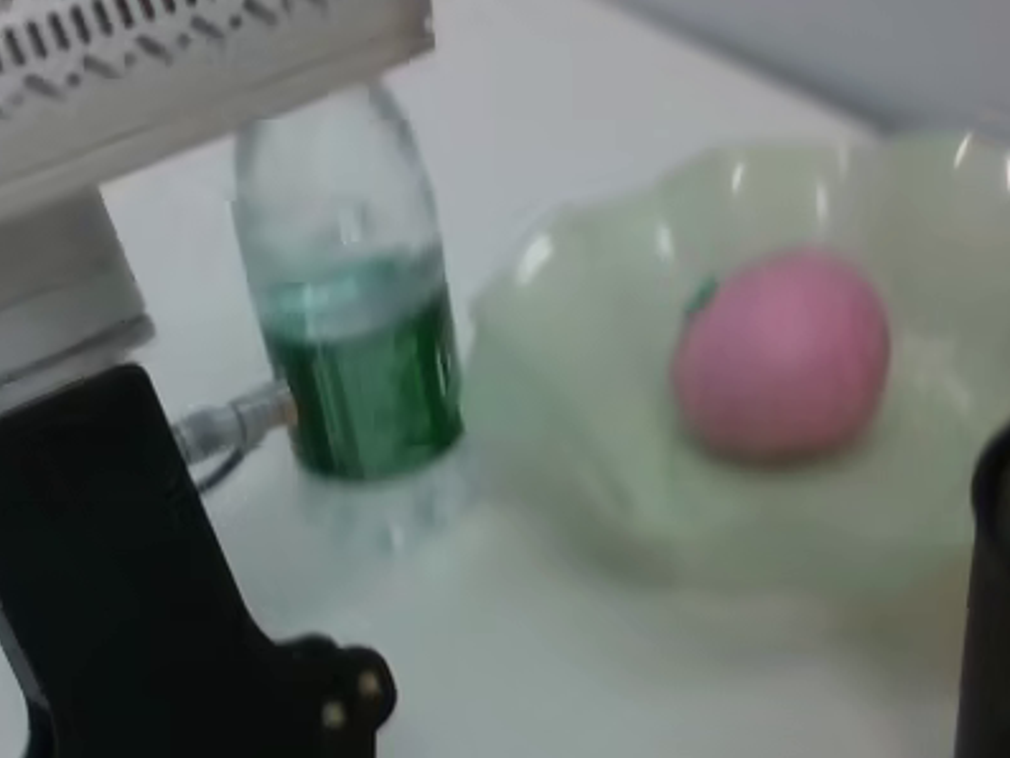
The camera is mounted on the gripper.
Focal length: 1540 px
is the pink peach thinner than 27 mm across No.
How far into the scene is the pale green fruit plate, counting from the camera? 474 mm.
